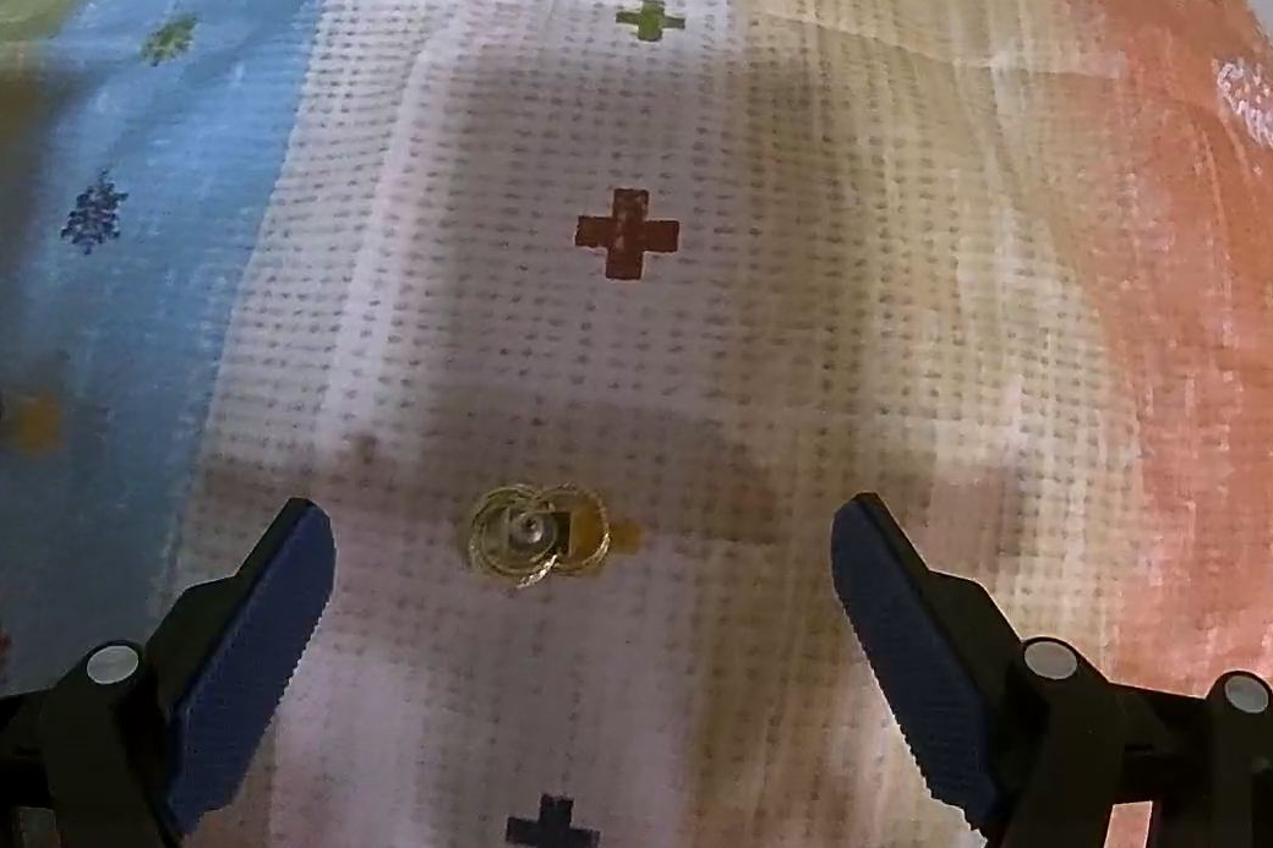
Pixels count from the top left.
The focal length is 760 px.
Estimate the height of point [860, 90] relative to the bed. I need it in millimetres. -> 0
